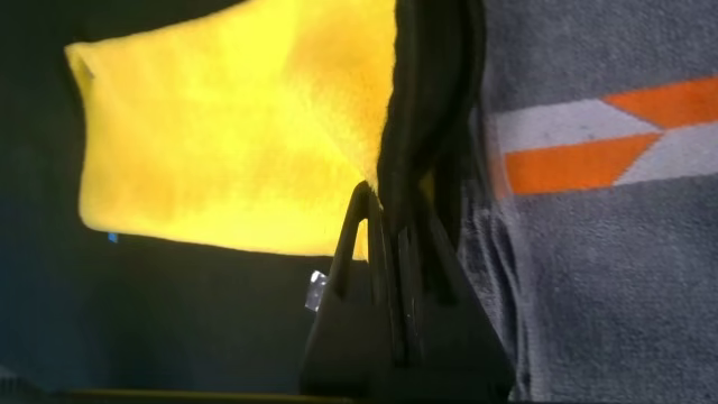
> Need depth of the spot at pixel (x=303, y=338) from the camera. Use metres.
approx. 0.245 metres
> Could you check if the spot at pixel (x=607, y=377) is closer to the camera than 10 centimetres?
no
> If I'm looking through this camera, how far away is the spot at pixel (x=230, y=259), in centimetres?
approx. 25.9 centimetres
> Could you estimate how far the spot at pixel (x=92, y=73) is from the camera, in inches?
approx. 10.2 inches
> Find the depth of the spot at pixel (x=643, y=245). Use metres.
approx. 0.150 metres
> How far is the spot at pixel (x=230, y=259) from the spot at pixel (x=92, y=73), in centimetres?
approx. 16.7 centimetres
